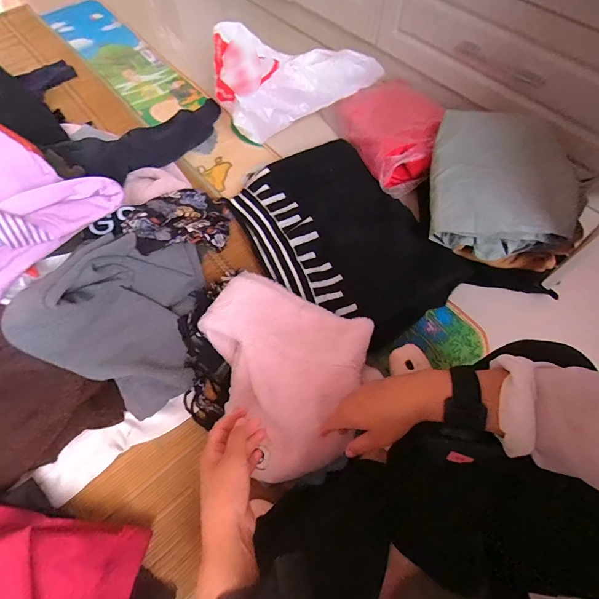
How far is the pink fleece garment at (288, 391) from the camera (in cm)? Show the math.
Edge pixels: (261, 275), (262, 483)
Actual size ≈ 31.7 cm
Size in pixels = √((262 − 261)² + (483 − 275)²) = 208 px
Focal length ≈ 340 px
Depth = focal length × actual size ÷ size in pixels = 340 × 31.7 ÷ 208 = 51.8 cm
